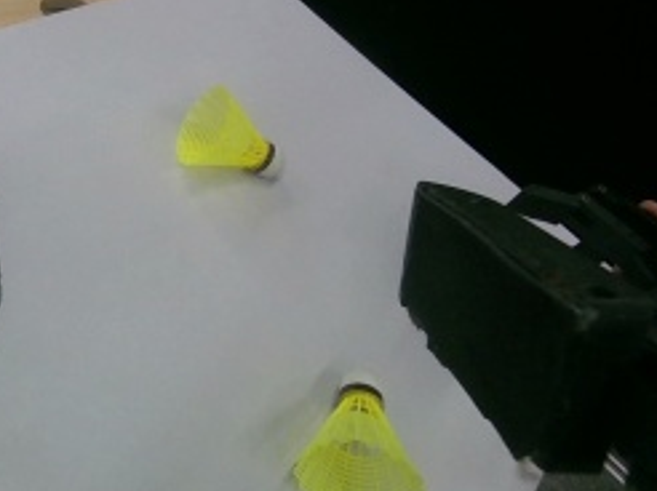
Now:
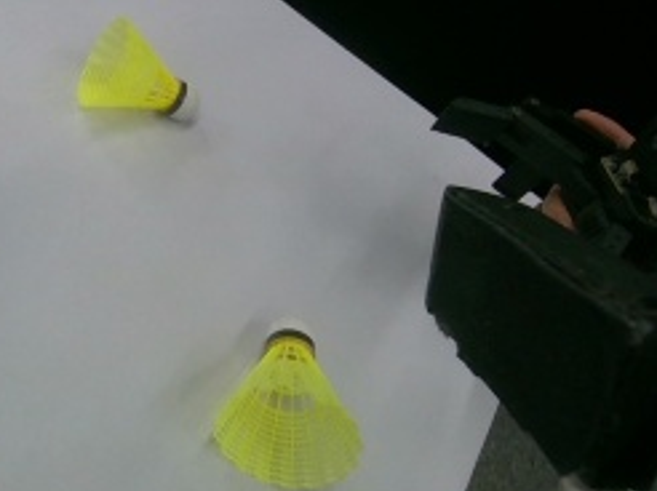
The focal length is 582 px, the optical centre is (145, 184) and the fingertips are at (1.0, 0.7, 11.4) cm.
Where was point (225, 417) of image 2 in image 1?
[303, 458]
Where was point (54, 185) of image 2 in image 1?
[158, 238]
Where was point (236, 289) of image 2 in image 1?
[313, 340]
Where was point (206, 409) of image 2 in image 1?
[286, 448]
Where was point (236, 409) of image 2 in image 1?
[312, 451]
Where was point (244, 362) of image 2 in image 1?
[319, 407]
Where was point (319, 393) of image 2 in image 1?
[387, 446]
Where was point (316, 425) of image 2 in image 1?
[383, 471]
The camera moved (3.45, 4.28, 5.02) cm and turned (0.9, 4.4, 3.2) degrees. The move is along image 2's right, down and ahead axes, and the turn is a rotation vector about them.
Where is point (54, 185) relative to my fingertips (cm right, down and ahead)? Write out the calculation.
Match in image 1: (158, 238)
Lens distortion: small
Without the rotation = (158, 238) rotated by (-0.9, -4.4, -3.2) degrees = (117, 248)
Parallax in x = 117 - 54 = 63 px
Pixels from centre = 117 - 145 = -28 px
Depth = (focal length * move right - pixels from centre * move ahead) / parallax = (582 * 3.45 - (-28) * 5.02) / 63 = (2007.9 - (-140.56)) / 63 = 2148.46 / 63 = 34.1 cm
Right of the camera = (x - centre x) * depth / focal length = (54 - 145) * 34.1 / 582 = -5.3 cm
Down from the camera = (y - centre y) * depth / focal length = (185 - 184) * 34.1 / 582 = 0.1 cm
From the fingertips = (right, down, depth) - fingertips = (-5.3, 0.1, 34.1) - (1.0, 0.7, 11.4) = (-6.3, -0.6, 22.7) cm
Would closing now pinch that exact spot? no
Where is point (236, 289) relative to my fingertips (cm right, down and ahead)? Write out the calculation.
Match in image 1: (313, 340)
Lens distortion: small
Without the rotation = (313, 340) rotated by (-0.9, -4.4, -3.2) degrees = (275, 338)
Parallax in y = 338 - 289 = 49 px
Pixels from centre = 338 - 184 = 154 px
Depth = (focal length * move down - pixels from centre * move ahead) / parallax = (582 * 4.28 - 154 * 5.02) / 49 = (2490.96 - 773.08) / 49 = 1717.88 / 49 = 35.1 cm
Right of the camera = (x - centre x) * depth / focal length = (236 - 145) * 35.1 / 582 = 5.5 cm
Down from the camera = (y - centre y) * depth / focal length = (289 - 184) * 35.1 / 582 = 6.3 cm
From the fingertips = (right, down, depth) - fingertips = (5.5, 6.3, 35.1) - (1.0, 0.7, 11.4) = (4.5, 5.6, 23.7) cm
Would closing now pinch that exact spot? no
